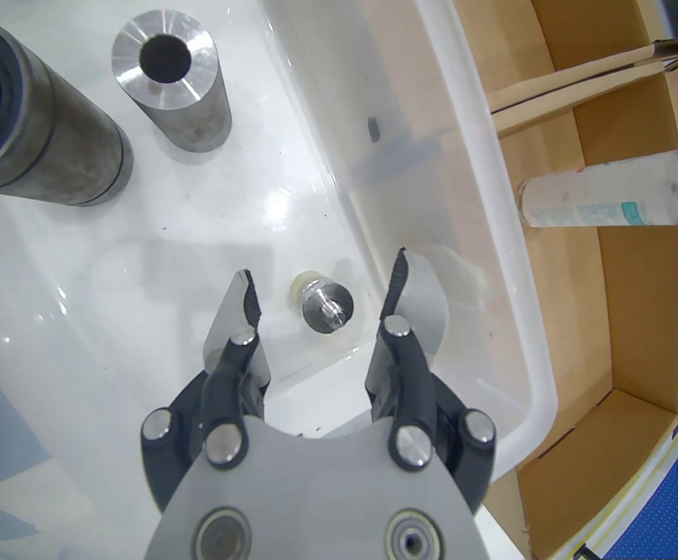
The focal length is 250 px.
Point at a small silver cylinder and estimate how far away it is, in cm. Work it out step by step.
Pixel: (163, 59)
Endpoints: (144, 111), (215, 46)
Span in the image = sqrt((215 - 144)^2 + (111 - 46)^2) = 96 px
True span ≈ 3.6 cm
Depth = focal length * true span / span in the image = 250 * 3.6 / 96 = 9.4 cm
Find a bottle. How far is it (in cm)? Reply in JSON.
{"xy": [594, 204], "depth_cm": 13.9}
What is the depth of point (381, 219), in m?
0.140
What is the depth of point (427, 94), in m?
0.073
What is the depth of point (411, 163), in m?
0.095
